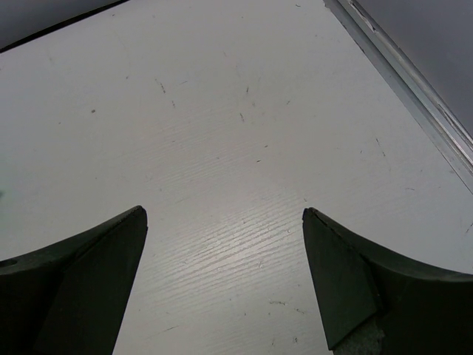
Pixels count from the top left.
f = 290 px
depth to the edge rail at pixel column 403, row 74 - 40.0 cm
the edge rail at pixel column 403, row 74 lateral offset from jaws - Right by 23.7 cm
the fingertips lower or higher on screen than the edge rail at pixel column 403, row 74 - Lower
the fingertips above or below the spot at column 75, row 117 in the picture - Below
